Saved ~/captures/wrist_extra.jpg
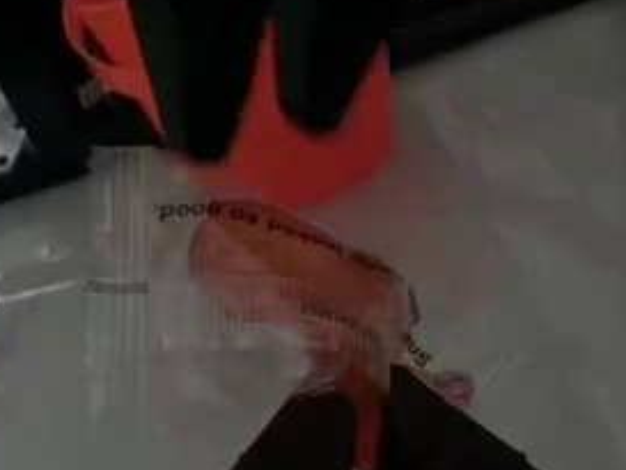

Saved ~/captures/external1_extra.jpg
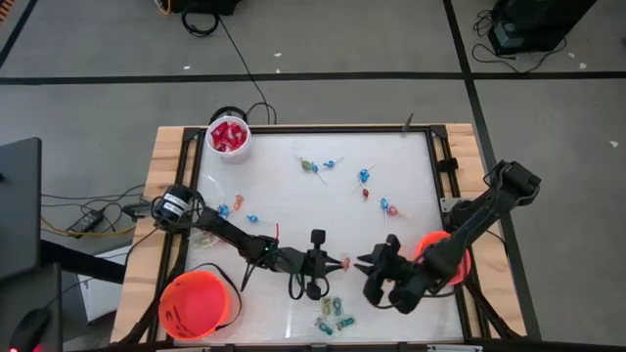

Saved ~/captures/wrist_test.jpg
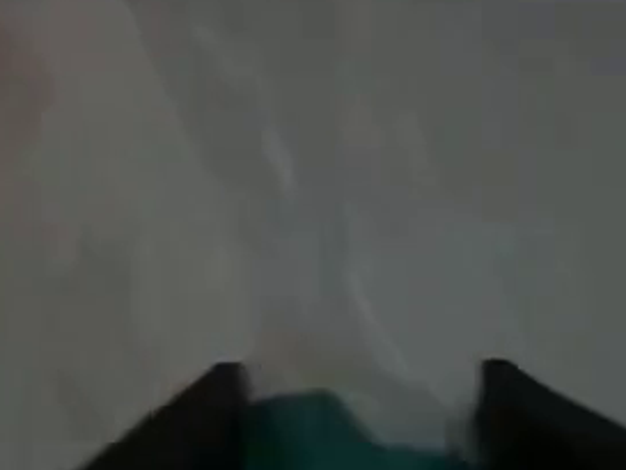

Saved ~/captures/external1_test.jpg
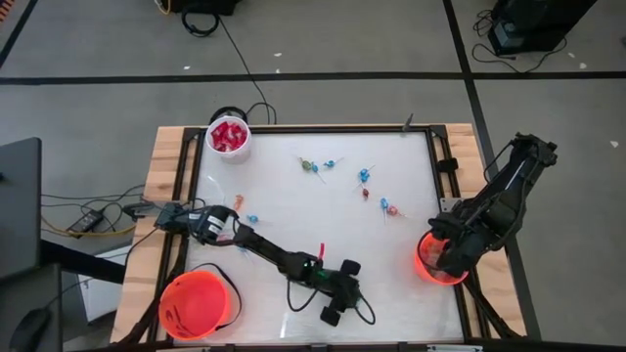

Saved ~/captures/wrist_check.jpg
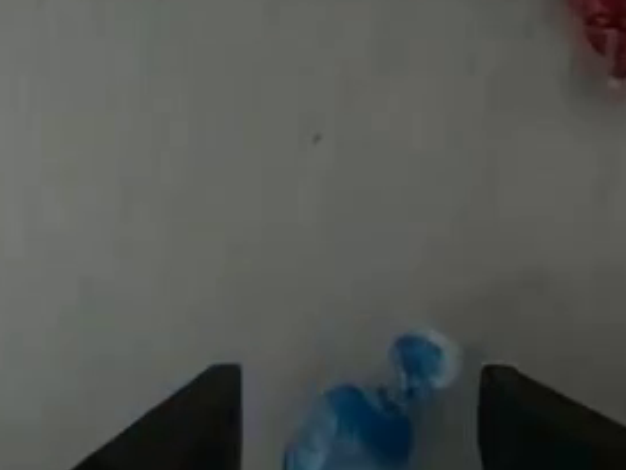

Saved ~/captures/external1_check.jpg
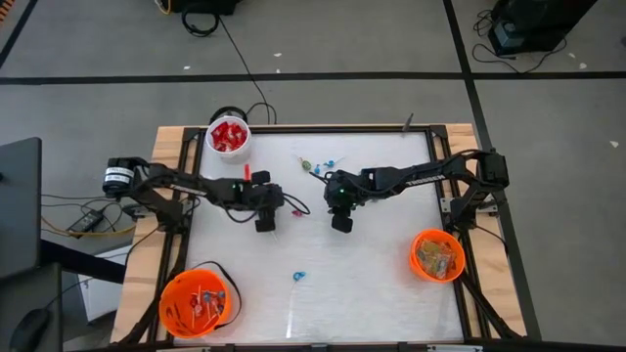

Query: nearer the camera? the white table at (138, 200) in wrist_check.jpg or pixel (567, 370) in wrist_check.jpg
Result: pixel (567, 370) in wrist_check.jpg
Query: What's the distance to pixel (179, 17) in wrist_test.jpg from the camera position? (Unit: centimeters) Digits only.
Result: 15.5
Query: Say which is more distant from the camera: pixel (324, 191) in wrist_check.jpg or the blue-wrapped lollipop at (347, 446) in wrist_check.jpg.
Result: pixel (324, 191) in wrist_check.jpg
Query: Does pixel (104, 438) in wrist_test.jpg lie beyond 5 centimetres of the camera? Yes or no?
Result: Yes.
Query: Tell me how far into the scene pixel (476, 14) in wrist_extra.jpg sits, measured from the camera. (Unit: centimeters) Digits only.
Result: 44.7
